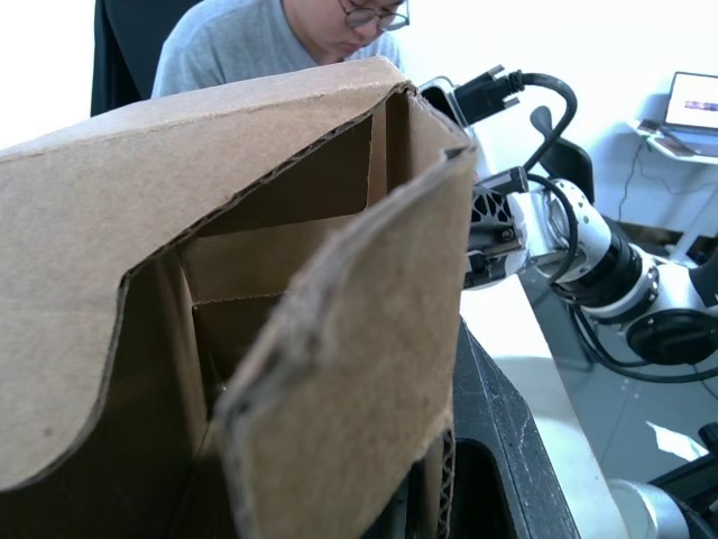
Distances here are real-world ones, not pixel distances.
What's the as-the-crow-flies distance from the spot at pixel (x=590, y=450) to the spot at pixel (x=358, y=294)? 36.6 cm.
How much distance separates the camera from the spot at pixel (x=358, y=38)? 69.4 cm.
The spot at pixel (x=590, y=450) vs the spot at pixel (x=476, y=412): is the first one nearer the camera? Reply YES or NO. NO.
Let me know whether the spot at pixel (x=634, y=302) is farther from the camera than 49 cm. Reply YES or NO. NO.
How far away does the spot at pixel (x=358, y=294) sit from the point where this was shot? 6.9 cm.
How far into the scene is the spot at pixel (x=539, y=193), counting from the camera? 31.8 cm.
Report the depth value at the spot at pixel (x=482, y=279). 23.6 cm.
